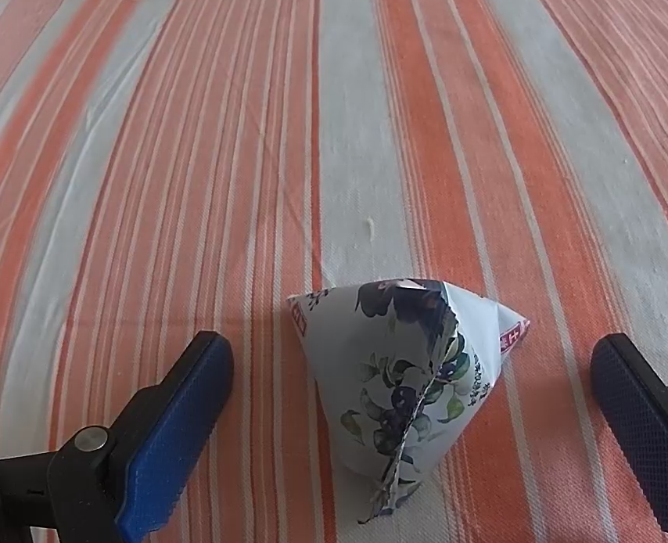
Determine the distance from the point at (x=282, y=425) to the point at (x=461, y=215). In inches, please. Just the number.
3.0
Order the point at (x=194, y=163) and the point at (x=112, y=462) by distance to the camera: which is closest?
point at (x=112, y=462)
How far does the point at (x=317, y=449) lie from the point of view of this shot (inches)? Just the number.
4.4
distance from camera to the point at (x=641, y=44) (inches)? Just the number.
6.5
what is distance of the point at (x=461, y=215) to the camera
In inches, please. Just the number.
5.4
